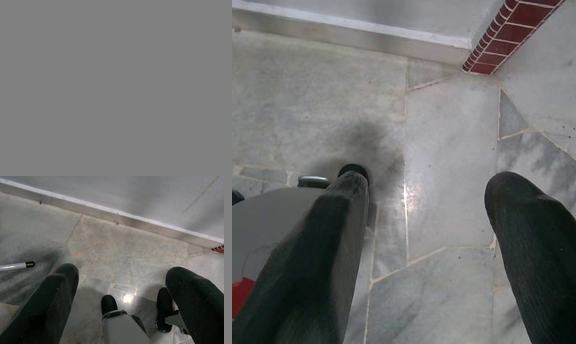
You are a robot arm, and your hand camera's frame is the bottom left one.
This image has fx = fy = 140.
Input: From where this photo was taken, how far away is the stone floor at [133, 253], in millimetres? No need to be exact.
Output: 699
Input: Which lies at the greater depth: pixel [94, 331] or pixel [79, 215]?
Output: pixel [79, 215]
Input: Guess how far pixel [144, 275] is from the lens. (Unit: millimetres) No need to be exact.
Output: 683
Input: What depth would a depth sensor at the camera report for pixel [107, 231], in millimetres? No need to be exact.
Output: 710
Input: So how far away from us is pixel [180, 252] in this picture, in millimetres? No need to be exact.
Output: 718
Input: How far is pixel [3, 305] from me, looking through this camera, in millimetres? No need to be exact.
Output: 609
Input: How far from the camera would you say pixel [139, 241] is, in millimetres? No need to be exact.
Output: 711
